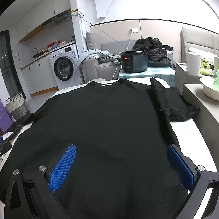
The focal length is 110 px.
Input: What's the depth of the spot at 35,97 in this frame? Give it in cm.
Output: Approximately 286.1 cm.
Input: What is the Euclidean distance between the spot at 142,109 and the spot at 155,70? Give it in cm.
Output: Approximately 90.8 cm.
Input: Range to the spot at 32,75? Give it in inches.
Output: Approximately 103.0 in.
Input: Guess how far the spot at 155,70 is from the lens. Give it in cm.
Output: Approximately 105.3 cm.
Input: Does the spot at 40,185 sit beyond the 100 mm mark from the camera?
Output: No.
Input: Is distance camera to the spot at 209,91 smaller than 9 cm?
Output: No.
